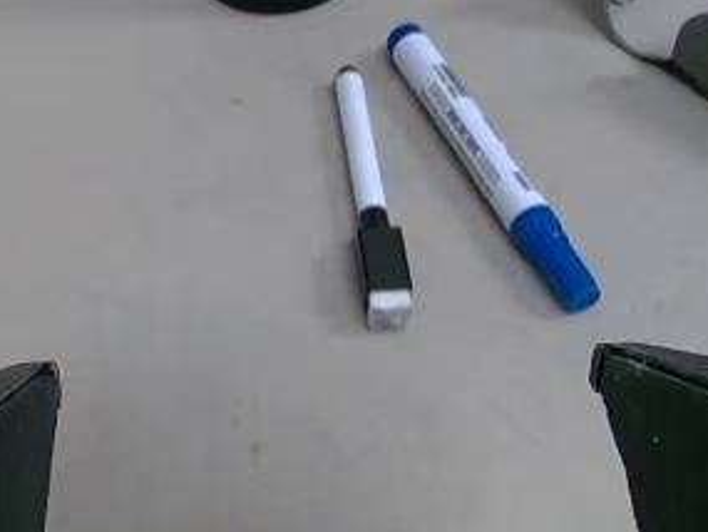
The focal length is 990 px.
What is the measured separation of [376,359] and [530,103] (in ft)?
0.394

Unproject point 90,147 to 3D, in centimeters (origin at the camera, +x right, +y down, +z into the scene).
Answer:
(-8.7, -3.9, 31.5)

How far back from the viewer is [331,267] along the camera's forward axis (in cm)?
28.6

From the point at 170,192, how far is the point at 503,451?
0.422 ft

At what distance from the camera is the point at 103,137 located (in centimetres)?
31.8

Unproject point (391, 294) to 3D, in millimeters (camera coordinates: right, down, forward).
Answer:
(9, 8, 261)

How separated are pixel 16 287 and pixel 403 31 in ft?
0.522

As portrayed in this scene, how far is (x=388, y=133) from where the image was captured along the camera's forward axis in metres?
0.325

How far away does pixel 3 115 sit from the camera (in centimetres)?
32.4

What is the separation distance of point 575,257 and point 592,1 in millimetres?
143

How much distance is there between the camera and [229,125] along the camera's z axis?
1.067ft

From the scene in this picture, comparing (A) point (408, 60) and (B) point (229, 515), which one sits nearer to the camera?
(B) point (229, 515)

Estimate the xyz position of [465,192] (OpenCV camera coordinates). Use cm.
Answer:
(3.3, -2.2, 30.7)

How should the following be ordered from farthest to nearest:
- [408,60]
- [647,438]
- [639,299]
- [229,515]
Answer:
[408,60] → [639,299] → [229,515] → [647,438]

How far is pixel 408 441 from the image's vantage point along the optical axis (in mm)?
250

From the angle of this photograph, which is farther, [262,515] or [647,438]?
[262,515]

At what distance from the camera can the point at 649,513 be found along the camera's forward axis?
10.1cm

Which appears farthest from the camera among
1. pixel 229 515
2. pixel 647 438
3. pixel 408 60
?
pixel 408 60

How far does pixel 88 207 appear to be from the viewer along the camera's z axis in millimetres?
297

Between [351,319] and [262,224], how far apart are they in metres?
0.044

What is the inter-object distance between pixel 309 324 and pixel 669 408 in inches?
7.10

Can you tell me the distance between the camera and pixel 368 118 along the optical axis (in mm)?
317

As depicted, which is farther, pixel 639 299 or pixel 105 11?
pixel 105 11
